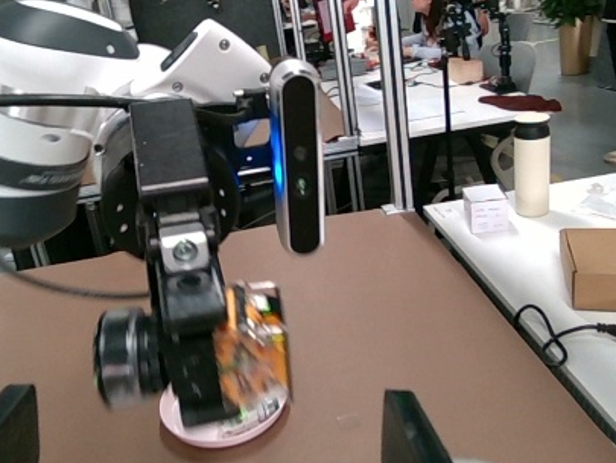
depth of the switch at [254, 364] (mm) = 301
measured depth of the spot at pixel [248, 312] (mm) = 304
farther from viewpoint the spot at pixel [3, 379] vs the spot at pixel [466, 217] = spot at pixel [466, 217]
camera-to-spot at pixel [308, 157] distance (mm) = 349
measured depth of the spot at pixel [57, 296] (mm) = 1194
the spot at pixel [426, 239]-the spot at pixel [29, 96] closer to camera = spot at pixel [29, 96]
real distance the spot at pixel [248, 312] to the switch at [254, 364] (mm) = 26
3D distance between the spot at pixel [29, 96] and the spot at pixel [466, 217] (mm) = 1073
